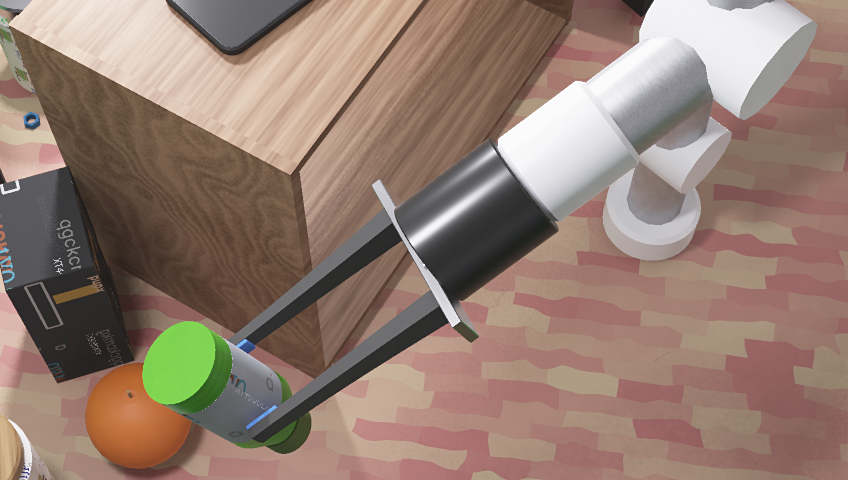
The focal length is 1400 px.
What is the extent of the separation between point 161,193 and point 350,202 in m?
0.238

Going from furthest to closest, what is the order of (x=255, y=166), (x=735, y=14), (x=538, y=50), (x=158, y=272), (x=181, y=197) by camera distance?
1. (x=538, y=50)
2. (x=158, y=272)
3. (x=181, y=197)
4. (x=255, y=166)
5. (x=735, y=14)

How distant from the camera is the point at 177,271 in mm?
1084

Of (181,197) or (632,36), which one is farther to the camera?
(632,36)

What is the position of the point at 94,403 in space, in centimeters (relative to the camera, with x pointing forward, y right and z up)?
(103.0, -24.2, -12.0)

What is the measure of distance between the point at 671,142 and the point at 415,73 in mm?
295

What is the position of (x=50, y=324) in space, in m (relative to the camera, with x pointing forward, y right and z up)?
(1.022, -0.272, -0.062)

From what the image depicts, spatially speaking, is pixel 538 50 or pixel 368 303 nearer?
pixel 368 303

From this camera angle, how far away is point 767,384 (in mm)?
1110

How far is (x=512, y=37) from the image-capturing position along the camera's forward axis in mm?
1261

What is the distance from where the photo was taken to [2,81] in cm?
124.4

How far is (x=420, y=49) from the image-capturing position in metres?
1.254

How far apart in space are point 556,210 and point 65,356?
51.5 cm

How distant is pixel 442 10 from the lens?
1.275 m

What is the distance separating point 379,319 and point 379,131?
17.6cm

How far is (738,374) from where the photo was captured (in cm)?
111.4

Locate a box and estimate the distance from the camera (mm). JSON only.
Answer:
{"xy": [60, 276], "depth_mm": 970}

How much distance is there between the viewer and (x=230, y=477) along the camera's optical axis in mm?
1070
